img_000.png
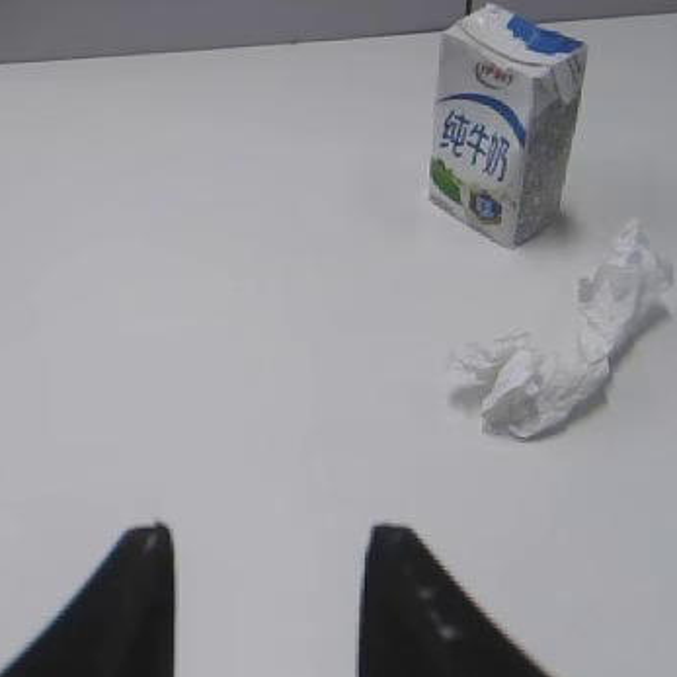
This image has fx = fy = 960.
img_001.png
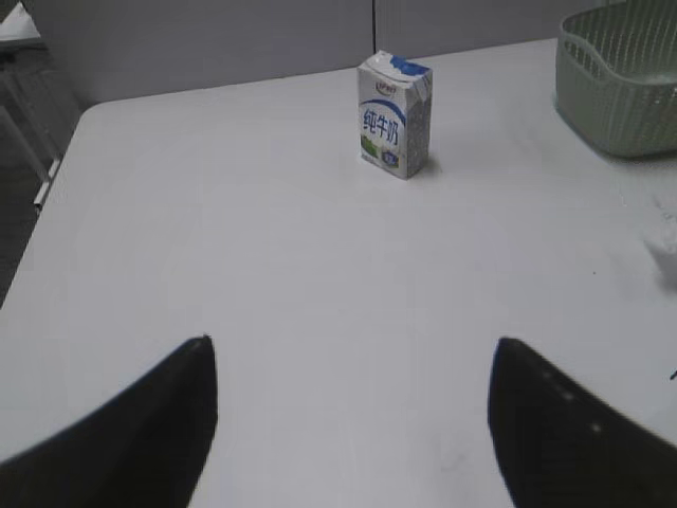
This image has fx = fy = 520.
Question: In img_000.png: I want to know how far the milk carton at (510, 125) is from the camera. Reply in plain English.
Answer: The estimated depth of the milk carton at (510, 125) from the camera is 46.5 centimetres.

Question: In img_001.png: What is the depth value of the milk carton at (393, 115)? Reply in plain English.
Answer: The depth of the milk carton at (393, 115) is 48.0 centimetres.

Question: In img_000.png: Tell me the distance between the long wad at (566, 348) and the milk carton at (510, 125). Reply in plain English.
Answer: Measured in 3D, the distance from the long wad at (566, 348) to the milk carton at (510, 125) is 11.1 centimetres.

